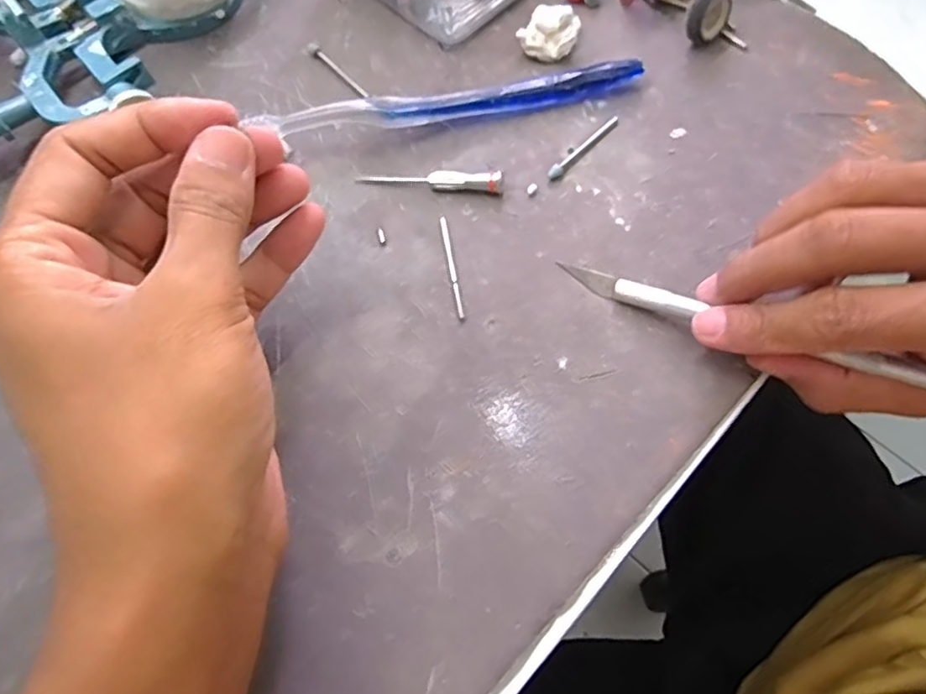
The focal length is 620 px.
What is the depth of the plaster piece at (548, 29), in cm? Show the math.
Edge pixels: (515, 33), (579, 33)
True size across the line of sight ≈ 2.9 cm
Size in the image = 579 − 515 = 64 px
Distance = focal length × true size ÷ size in the image = 620 × 2.9 ÷ 64 = 28.1 cm
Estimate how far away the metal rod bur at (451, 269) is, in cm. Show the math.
Edge pixels: (442, 216), (462, 323)
True size across the line of sight ≈ 4.1 cm
Size in the image = √((462 − 442)² + (323 − 216)²) = 109 px
Distance = focal length × true size ÷ size in the image = 620 × 4.1 ÷ 109 = 23.3 cm
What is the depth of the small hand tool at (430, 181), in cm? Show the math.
Edge pixels: (356, 180), (503, 183)
True size across the line of sight ≈ 5.9 cm
Size in the image = √((503 − 356)² + (183 − 180)²) = 147 px
Distance = focal length × true size ÷ size in the image = 620 × 5.9 ÷ 147 = 24.9 cm
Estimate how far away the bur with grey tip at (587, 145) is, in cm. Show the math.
Edge pixels: (548, 181), (615, 116)
True size across the line of sight ≈ 3.9 cm
Size in the image = √((615 − 548)² + (181 − 116)²) = 93 px
Distance = focal length × true size ÷ size in the image = 620 × 3.9 ÷ 93 = 26.0 cm
